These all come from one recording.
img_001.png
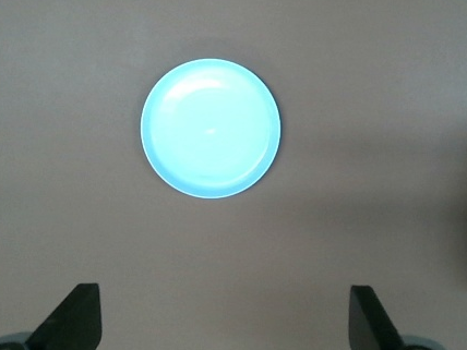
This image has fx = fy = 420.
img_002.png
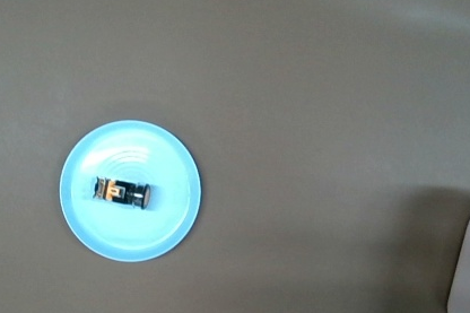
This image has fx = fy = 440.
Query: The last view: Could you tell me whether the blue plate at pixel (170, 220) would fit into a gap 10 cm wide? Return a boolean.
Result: false
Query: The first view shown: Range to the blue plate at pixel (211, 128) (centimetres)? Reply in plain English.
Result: The blue plate at pixel (211, 128) appears at a camera distance of 58 cm.
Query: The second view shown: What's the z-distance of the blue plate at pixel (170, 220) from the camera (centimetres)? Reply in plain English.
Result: The distance from the camera to the blue plate at pixel (170, 220) is 59 cm.
